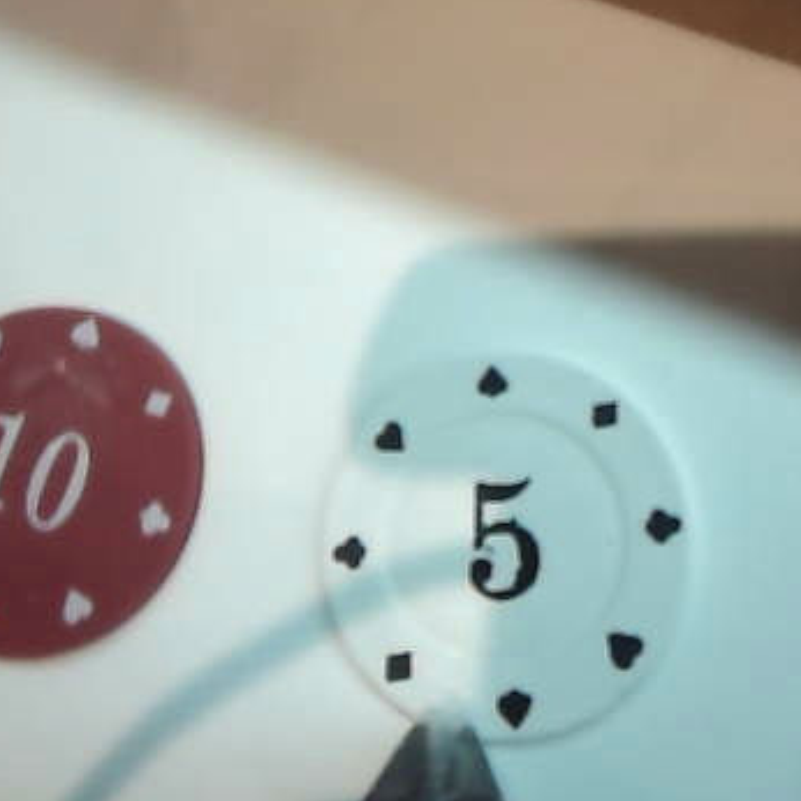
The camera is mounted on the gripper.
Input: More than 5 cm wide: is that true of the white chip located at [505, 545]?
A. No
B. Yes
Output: A
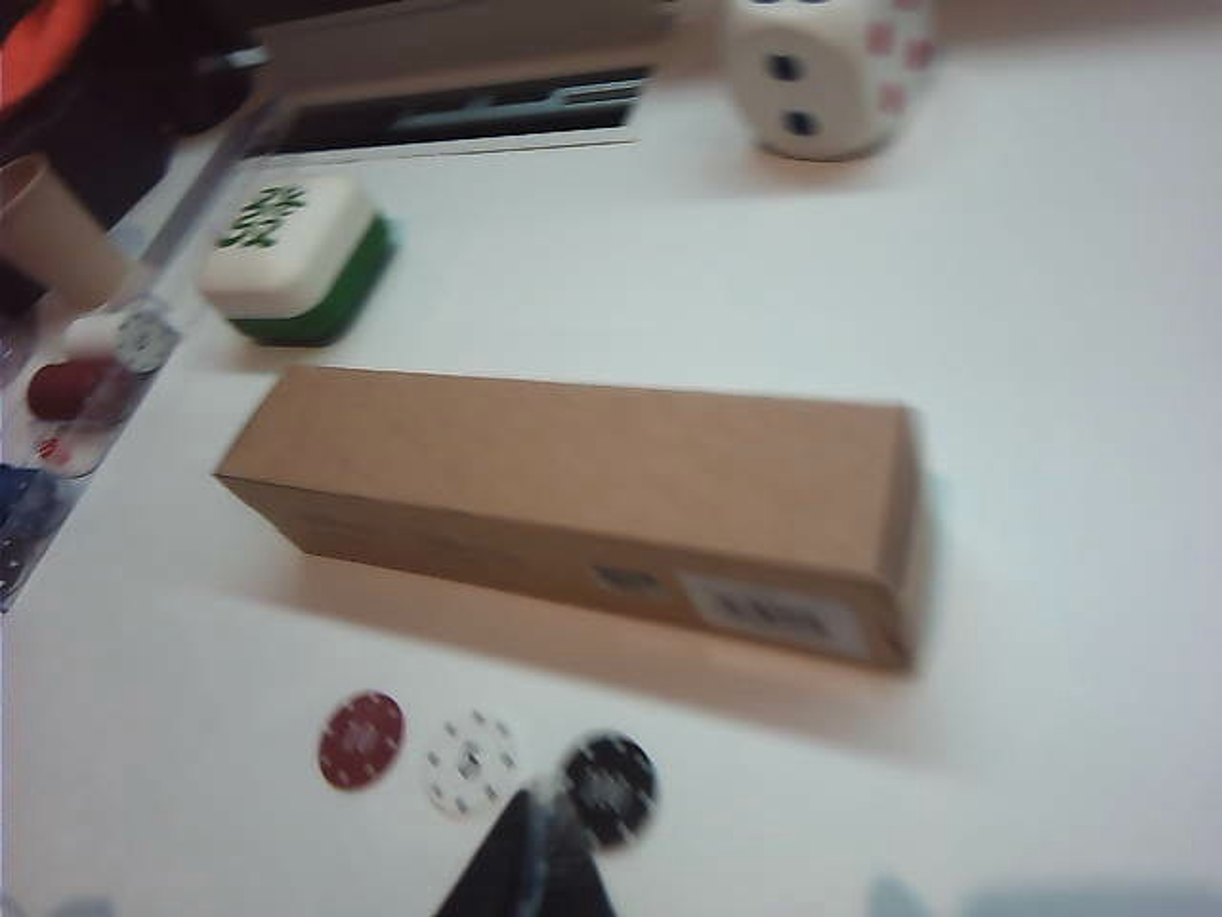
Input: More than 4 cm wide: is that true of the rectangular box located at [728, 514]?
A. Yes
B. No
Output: A
